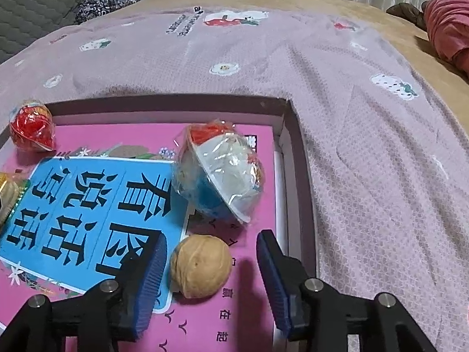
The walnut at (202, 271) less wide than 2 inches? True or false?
True.
